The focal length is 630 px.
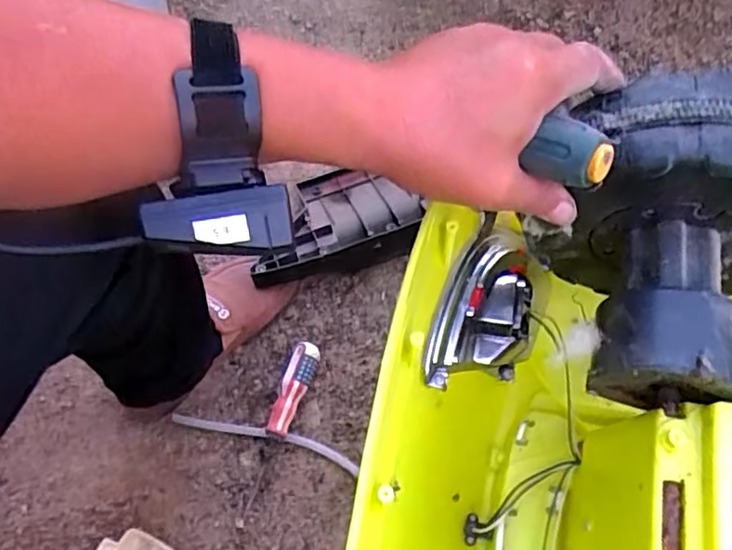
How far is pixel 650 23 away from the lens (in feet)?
2.893

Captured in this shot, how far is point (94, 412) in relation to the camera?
2.478 feet

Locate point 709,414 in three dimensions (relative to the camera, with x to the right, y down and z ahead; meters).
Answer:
(0.173, 0.070, 0.318)

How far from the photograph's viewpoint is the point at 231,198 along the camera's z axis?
11.65 inches

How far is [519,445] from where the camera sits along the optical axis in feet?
1.513

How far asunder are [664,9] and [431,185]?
0.759m

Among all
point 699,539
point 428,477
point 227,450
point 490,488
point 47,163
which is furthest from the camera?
point 227,450

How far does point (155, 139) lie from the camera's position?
28.4 cm

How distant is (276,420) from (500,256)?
361 millimetres

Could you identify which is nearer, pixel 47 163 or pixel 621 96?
pixel 47 163

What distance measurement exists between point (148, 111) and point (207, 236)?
0.061 metres

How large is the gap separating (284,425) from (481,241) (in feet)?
1.200

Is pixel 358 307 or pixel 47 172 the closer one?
pixel 47 172

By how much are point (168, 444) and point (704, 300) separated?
1.988ft

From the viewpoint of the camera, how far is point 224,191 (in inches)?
11.71

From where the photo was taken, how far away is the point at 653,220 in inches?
13.92

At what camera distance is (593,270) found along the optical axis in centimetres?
41.5

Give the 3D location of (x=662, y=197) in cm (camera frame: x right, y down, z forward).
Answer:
(15.5, -4.1, 33.1)

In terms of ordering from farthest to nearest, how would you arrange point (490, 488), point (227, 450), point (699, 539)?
1. point (227, 450)
2. point (490, 488)
3. point (699, 539)

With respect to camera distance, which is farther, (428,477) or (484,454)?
(484,454)

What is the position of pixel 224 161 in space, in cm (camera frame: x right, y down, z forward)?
(-6.6, -5.3, 29.6)

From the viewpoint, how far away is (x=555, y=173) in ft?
1.035

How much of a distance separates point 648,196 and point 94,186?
0.277 meters
